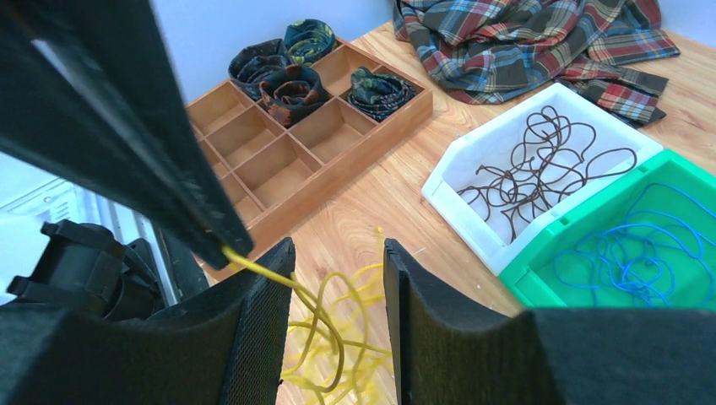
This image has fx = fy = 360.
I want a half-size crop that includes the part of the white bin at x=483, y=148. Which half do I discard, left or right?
Left
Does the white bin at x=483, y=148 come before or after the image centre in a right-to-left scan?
Before
